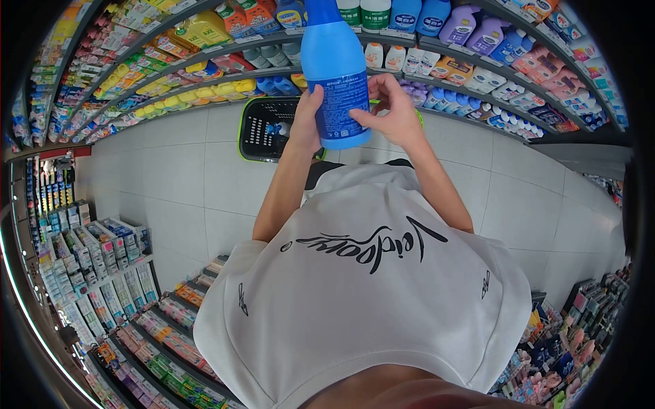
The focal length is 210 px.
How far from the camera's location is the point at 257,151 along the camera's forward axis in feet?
4.032

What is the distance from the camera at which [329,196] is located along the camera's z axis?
432 millimetres

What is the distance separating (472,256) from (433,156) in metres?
0.174

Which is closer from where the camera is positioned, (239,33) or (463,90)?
(239,33)

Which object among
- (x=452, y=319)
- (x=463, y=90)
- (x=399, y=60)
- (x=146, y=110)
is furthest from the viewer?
(x=146, y=110)

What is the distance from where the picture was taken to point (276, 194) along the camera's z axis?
1.232ft

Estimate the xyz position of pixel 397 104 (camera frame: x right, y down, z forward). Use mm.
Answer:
(110, -149, 253)

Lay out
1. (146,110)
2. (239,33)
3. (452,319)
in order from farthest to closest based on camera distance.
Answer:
(146,110)
(239,33)
(452,319)

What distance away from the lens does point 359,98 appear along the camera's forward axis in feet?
0.874

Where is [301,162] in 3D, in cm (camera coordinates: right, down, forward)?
(-2.9, -7.9, 34.9)

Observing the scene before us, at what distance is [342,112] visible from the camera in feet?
0.918

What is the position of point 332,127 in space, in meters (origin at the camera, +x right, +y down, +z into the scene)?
(0.020, -0.125, 0.302)

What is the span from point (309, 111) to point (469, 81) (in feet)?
3.095

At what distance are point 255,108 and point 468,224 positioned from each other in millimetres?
1241

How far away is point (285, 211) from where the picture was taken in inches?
15.68

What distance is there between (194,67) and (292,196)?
104.3 cm

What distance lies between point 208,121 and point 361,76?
1829mm

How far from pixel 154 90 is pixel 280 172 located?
158.1 centimetres

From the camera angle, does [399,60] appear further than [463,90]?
No

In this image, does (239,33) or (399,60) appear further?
(399,60)

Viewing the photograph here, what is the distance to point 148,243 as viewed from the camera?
7.234 ft

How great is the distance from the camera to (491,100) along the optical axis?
0.771 meters

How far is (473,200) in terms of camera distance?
139.3cm
